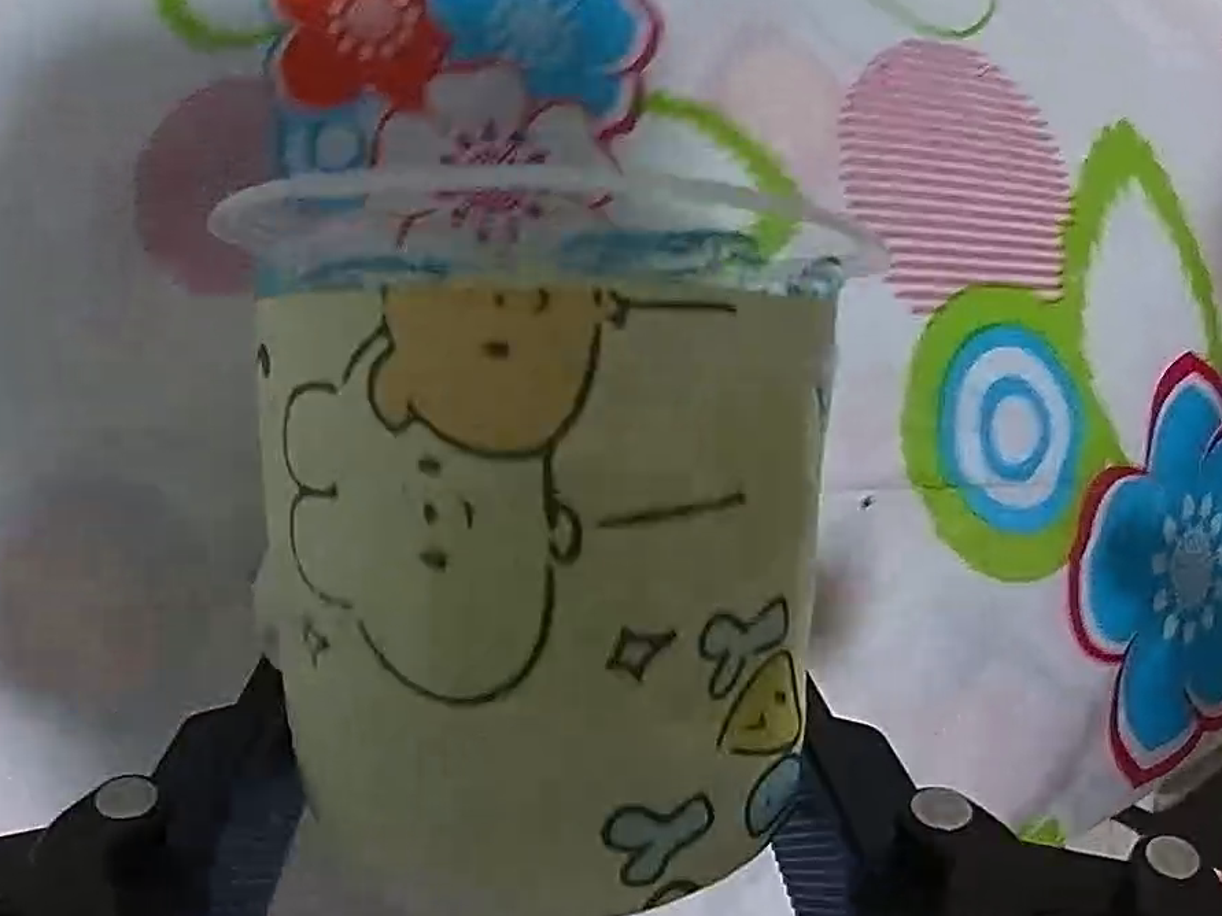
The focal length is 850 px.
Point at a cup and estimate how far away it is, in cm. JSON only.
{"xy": [543, 399], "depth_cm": 6.6}
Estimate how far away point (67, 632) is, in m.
0.121
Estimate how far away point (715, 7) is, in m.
0.141
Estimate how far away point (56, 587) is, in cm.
12.1
